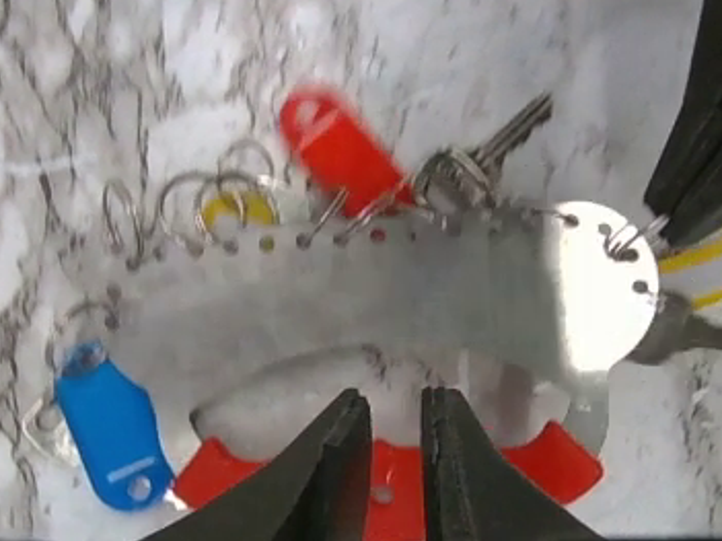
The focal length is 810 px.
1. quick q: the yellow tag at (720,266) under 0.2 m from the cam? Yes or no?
No
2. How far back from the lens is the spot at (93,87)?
0.237 m
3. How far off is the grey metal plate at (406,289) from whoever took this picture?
0.218 m
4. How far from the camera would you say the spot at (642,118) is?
0.246 m
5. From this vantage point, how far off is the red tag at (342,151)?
0.237 m
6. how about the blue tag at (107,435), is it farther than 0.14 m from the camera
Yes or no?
Yes
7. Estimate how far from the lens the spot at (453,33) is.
0.244 m
